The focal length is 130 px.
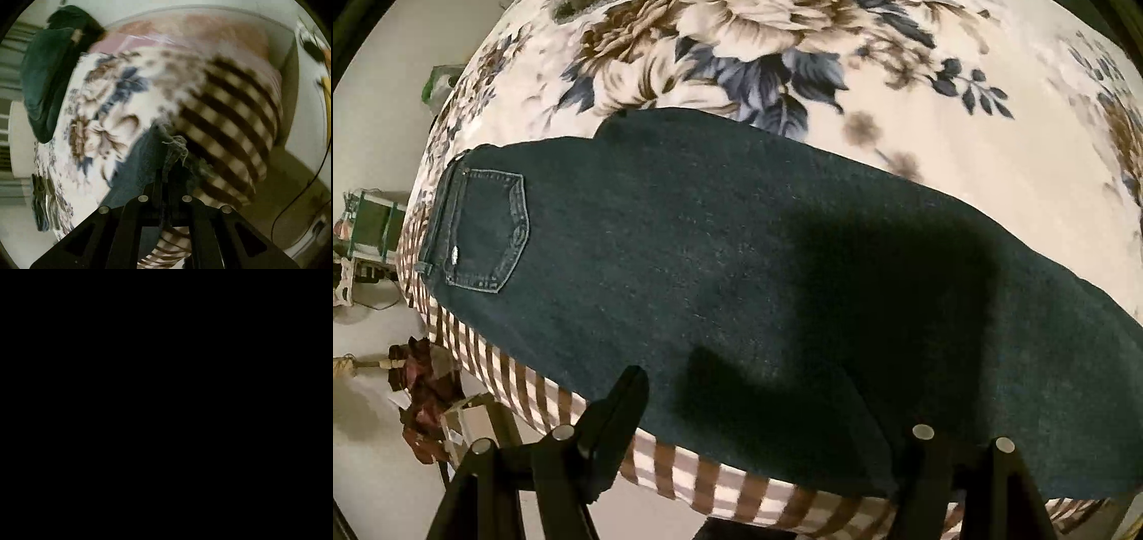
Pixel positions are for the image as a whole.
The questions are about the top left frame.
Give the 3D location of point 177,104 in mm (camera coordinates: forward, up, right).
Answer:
(176, 48, 15)

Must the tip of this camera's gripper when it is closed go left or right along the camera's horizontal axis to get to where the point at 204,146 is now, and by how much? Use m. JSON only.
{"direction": "right", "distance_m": 0.045}

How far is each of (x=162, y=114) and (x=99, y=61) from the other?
31.8 centimetres

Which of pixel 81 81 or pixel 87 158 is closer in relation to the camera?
pixel 87 158

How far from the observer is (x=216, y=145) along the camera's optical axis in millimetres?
146

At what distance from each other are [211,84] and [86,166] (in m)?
0.31

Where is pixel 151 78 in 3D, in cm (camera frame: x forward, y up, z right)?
(20.6, 10.6, -2.8)

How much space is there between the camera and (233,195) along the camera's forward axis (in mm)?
135

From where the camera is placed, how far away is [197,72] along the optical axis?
17.4 cm

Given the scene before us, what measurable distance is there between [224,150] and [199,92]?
0.09m

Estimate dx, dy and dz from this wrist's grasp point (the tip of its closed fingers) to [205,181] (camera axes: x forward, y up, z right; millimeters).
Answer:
(14, -16, 46)

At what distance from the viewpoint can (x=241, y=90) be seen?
0.14m

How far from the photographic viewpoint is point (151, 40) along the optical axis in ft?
0.78

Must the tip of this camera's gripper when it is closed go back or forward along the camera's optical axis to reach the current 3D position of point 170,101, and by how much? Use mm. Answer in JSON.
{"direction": "forward", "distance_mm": 53}

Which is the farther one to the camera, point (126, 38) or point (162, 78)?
point (126, 38)

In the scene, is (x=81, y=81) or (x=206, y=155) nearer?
(x=206, y=155)

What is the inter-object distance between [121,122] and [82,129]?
15.4cm

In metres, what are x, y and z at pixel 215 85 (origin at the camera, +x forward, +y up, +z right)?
(0.159, 0.075, 0.067)

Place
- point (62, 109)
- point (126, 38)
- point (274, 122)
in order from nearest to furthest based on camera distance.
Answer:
1. point (274, 122)
2. point (126, 38)
3. point (62, 109)

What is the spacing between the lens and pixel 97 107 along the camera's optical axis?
25.9cm

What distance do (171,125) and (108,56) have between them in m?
0.31

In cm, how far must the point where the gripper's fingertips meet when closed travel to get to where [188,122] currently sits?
7.3

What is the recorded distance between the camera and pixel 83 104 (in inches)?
11.82

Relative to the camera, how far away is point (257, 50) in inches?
5.54

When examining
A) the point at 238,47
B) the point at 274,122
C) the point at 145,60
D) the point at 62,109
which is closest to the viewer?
the point at 274,122

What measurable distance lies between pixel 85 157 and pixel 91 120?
0.302ft

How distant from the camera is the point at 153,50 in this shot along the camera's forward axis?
0.22m
